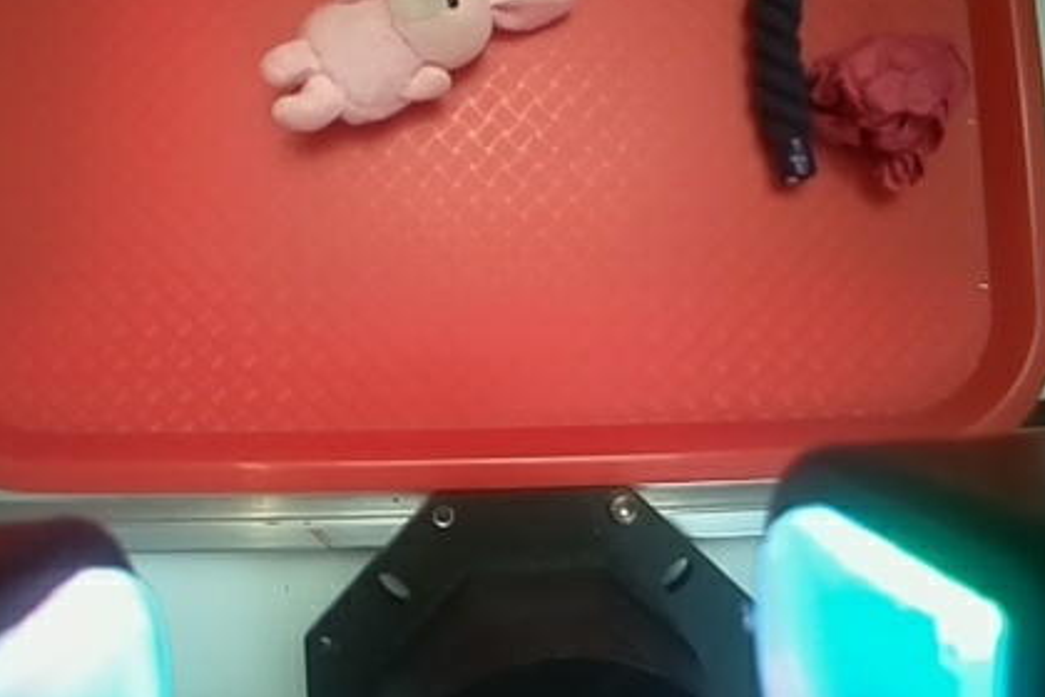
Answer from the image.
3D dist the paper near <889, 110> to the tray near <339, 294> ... 19 cm.
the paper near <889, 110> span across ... 5 cm.
